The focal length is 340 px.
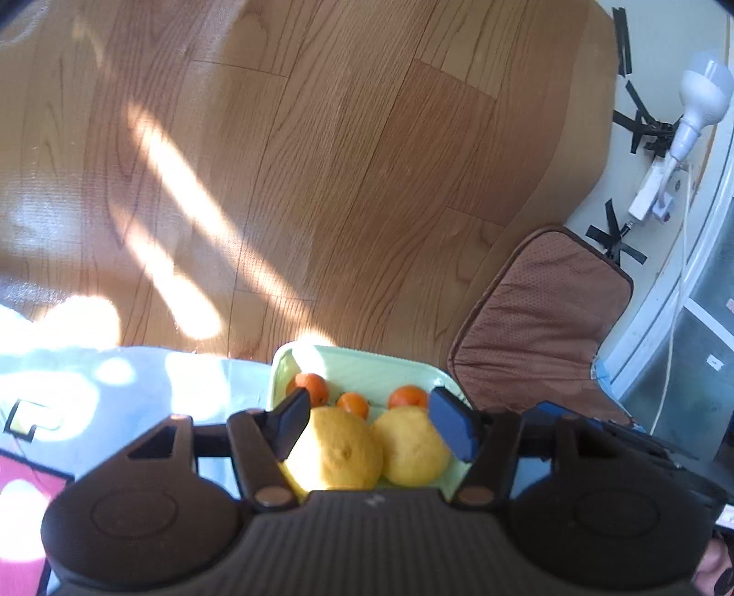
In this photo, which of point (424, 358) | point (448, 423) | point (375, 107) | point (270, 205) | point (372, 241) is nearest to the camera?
point (448, 423)

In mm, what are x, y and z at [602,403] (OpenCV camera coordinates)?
(404, 158, 495)

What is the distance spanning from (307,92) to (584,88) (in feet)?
1.026

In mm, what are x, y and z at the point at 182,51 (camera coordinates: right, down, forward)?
(-156, -214, 181)

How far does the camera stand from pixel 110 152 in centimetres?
21.1

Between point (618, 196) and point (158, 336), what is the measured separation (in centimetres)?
63.3

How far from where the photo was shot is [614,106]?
315 millimetres

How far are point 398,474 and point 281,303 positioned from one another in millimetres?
216

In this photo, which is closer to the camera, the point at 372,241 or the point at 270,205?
the point at 270,205

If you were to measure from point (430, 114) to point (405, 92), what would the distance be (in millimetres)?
30

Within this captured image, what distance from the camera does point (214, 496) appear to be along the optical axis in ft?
0.183

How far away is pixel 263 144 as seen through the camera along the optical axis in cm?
25.0

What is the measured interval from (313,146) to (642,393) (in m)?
0.801

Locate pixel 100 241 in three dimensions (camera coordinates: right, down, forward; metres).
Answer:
(-0.273, -0.073, 0.253)

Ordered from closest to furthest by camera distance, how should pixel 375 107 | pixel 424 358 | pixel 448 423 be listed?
pixel 448 423, pixel 375 107, pixel 424 358

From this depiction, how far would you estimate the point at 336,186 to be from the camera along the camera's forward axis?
0.287 meters

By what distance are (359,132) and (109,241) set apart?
10.34 inches

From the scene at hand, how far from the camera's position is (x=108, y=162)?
215 mm

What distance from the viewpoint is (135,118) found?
20.2 centimetres

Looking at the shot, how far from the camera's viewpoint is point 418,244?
355 millimetres

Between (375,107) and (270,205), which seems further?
(270,205)

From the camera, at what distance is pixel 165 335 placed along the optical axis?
30.4 centimetres

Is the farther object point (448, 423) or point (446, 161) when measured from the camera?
point (446, 161)
